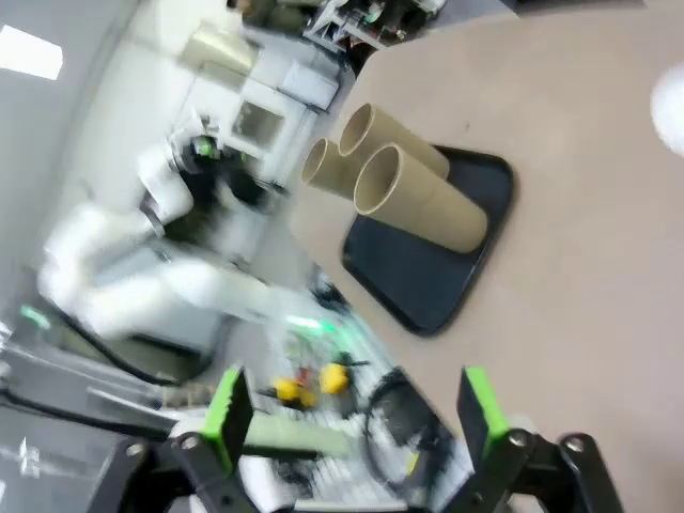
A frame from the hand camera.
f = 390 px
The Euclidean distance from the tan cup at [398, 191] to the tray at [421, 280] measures 19 centimeters.
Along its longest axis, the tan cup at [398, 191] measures 17 centimeters.
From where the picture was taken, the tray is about 54 centimeters away.
